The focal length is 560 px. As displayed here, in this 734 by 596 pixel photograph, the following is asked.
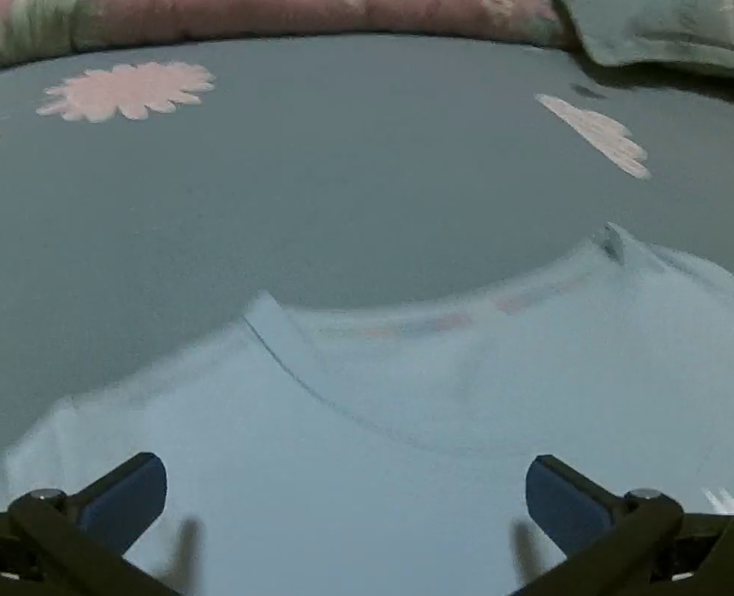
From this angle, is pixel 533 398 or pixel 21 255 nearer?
pixel 533 398

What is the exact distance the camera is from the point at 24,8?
0.428 meters

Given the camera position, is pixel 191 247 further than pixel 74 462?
Yes

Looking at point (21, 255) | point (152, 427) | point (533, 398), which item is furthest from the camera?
point (21, 255)

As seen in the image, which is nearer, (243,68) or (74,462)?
(74,462)

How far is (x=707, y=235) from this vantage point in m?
0.325

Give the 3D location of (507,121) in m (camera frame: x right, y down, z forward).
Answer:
(0.110, -0.138, 0.410)

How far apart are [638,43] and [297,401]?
0.568 meters

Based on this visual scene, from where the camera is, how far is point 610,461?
18.8cm

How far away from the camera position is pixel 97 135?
34.1 centimetres

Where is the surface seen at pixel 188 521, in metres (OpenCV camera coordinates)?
(-0.055, 0.069, 0.157)

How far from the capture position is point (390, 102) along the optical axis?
414 mm

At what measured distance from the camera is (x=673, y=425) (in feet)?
0.664

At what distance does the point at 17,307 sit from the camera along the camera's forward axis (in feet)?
0.708

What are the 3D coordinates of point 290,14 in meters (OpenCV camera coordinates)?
(-0.078, -0.298, 0.525)

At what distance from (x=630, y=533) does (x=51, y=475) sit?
0.171m

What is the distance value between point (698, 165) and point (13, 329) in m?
0.506

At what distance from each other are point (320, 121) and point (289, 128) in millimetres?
26

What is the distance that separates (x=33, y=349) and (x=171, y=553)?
0.361ft

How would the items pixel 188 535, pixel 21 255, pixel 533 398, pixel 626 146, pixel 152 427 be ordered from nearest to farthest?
pixel 188 535 → pixel 152 427 → pixel 533 398 → pixel 21 255 → pixel 626 146

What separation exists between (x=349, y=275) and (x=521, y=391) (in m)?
0.093

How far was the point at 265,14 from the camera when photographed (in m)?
0.517

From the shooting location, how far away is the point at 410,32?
22.96 inches
